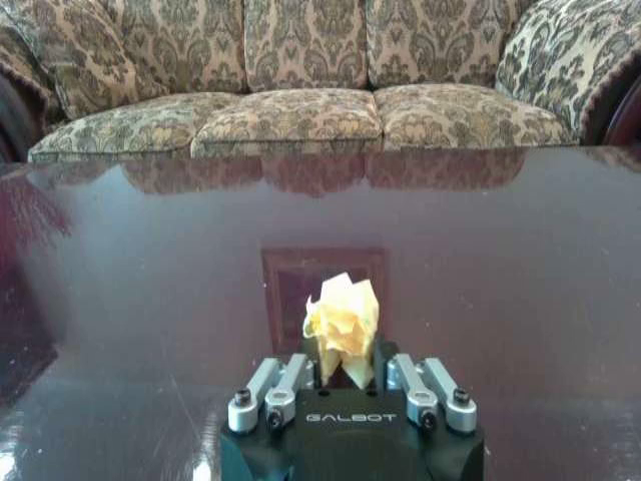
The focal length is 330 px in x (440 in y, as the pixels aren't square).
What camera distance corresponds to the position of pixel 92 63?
1155 mm

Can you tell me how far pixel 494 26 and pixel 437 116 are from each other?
62.8cm

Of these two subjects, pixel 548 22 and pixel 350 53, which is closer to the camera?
pixel 548 22

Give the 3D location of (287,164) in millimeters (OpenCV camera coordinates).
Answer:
(-64, -107, 579)

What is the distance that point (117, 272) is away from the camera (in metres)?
0.35

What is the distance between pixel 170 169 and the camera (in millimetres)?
591

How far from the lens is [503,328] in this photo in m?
0.26

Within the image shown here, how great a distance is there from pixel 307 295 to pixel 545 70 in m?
1.13

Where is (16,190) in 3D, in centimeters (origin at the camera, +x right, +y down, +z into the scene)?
(-52.0, -6.9, 54.6)

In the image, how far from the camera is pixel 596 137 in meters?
0.88

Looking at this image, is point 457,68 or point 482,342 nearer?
point 482,342

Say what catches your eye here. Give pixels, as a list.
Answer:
- crumpled yellowish paper scrap [344,323]

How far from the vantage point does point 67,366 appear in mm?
251

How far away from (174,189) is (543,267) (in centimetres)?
50.2

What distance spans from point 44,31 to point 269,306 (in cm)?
131.7

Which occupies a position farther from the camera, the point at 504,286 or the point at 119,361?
the point at 504,286

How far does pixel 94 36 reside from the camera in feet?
3.94

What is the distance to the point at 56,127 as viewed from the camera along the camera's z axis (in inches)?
42.13
